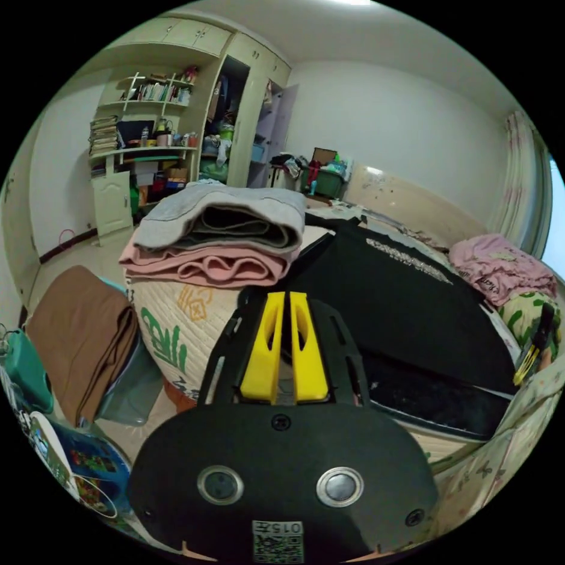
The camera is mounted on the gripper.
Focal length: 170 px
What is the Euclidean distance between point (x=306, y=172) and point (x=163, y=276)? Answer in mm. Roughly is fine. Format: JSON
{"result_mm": 2549}
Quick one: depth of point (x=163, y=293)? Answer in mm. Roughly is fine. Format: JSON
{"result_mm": 207}
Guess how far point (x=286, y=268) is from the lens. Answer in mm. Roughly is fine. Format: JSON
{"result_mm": 223}
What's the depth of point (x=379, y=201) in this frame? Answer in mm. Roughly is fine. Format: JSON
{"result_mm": 2041}
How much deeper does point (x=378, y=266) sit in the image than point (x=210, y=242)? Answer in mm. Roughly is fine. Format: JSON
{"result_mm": 200}
